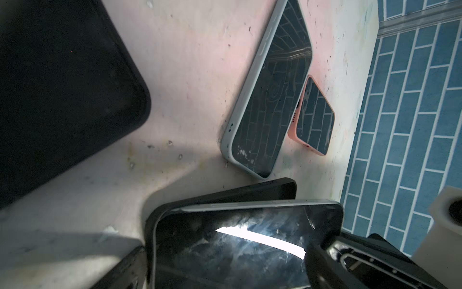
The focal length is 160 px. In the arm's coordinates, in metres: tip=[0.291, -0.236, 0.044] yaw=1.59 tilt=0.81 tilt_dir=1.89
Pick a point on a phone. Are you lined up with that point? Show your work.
Phone: pixel (225, 250)
Where the gripper would land if it went straight down: (218, 248)
Error right in the picture ~ 0.004 m
Error up in the picture ~ -0.003 m
Picture right, in the arm's axes = (cos(yaw), sin(yaw)) = (cos(1.59), sin(1.59)) = (-0.019, 1.000)
Picture up, in the arm's axes = (-sin(yaw), cos(yaw)) = (-1.000, -0.019)
Move = error right * picture right + error up * picture up = 0.004 * (-0.019, 1.000) + (-0.003) * (-1.000, -0.019) = (0.003, 0.004) m
Goal = tip + move = (0.291, -0.236) + (0.003, 0.004) = (0.294, -0.232) m
Distance to move = sqrt(0.003**2 + 0.004**2) = 0.005 m
Lined up (within 0.02 m)? 0.005 < 0.02, so yes
